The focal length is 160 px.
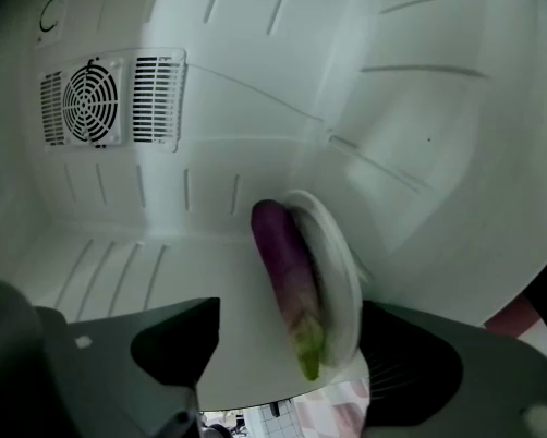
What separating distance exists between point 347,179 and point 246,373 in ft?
0.649

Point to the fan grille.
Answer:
[89,101]

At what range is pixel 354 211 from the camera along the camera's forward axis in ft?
0.385

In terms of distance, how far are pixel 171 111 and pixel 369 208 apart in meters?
0.207

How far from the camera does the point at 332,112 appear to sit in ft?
0.459

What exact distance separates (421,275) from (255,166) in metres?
0.187

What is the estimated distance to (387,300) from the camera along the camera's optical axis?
83mm

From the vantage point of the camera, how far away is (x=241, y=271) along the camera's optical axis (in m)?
0.211

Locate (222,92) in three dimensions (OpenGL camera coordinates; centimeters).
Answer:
(-5.3, 12.8, -14.2)

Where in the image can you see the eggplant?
[278,259]

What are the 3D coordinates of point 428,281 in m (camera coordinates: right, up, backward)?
(0.081, -0.033, -0.061)

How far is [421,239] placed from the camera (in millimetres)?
69

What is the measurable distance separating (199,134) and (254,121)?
61 mm

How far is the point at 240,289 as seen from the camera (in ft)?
0.627

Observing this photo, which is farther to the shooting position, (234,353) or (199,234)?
(199,234)

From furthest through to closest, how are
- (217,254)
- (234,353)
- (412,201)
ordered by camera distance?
1. (217,254)
2. (234,353)
3. (412,201)

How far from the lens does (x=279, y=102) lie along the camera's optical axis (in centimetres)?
15.5

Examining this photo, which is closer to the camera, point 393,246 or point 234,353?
point 393,246

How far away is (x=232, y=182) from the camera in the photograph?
20.1 centimetres

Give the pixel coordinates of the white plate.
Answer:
(341, 276)
